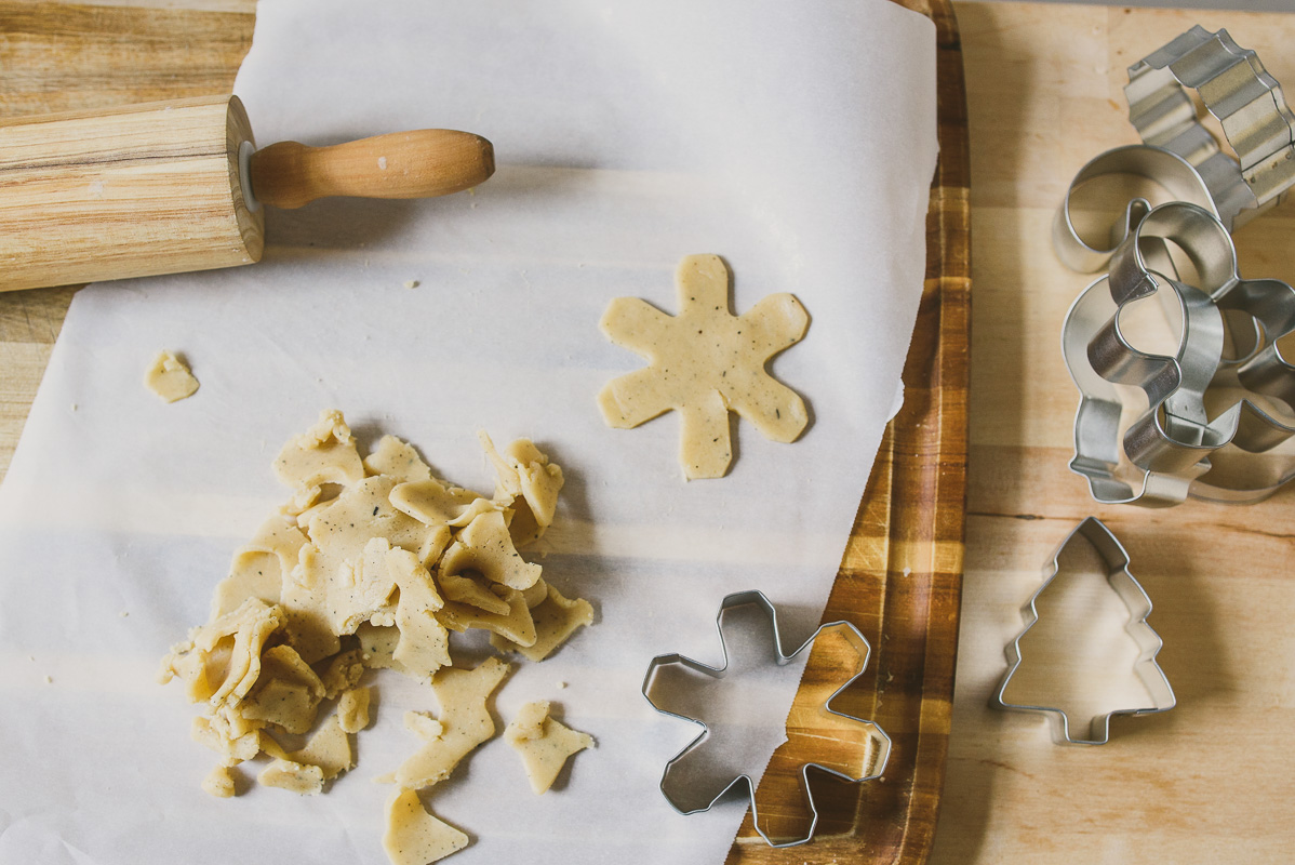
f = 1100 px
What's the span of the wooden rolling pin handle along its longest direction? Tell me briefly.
Roughly 3.2 inches at its longest.

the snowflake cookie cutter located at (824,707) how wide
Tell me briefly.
Around 3.1 inches, I'd say.

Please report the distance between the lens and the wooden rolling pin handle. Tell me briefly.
14.5 inches.

